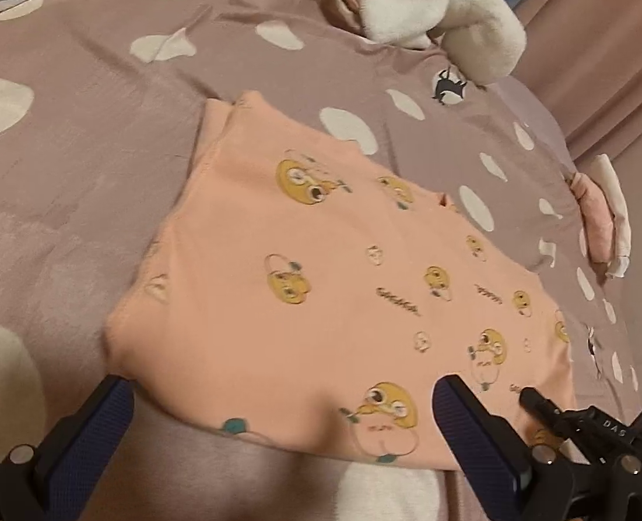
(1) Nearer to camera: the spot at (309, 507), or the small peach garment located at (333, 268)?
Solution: The spot at (309, 507).
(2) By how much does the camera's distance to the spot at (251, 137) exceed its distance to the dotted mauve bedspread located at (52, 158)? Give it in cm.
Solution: 6 centimetres.
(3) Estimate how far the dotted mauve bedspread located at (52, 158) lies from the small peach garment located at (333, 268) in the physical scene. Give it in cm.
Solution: 17 centimetres.
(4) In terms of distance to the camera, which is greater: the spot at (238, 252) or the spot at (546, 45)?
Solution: The spot at (546, 45).
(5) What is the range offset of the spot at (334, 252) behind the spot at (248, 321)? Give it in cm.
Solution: 5 centimetres.
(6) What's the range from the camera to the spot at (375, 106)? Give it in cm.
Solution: 40 centimetres.
